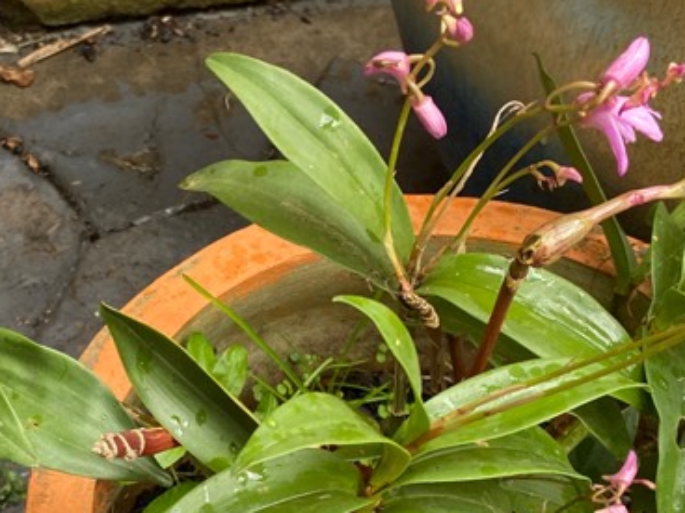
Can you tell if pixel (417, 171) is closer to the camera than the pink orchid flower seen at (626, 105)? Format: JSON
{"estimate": false}
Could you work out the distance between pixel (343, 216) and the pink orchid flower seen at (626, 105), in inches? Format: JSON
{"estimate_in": 5}
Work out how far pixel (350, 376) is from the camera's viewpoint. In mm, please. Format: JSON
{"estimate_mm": 949}
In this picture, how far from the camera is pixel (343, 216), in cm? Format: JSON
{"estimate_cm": 76}
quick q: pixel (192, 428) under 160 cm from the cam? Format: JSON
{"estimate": true}
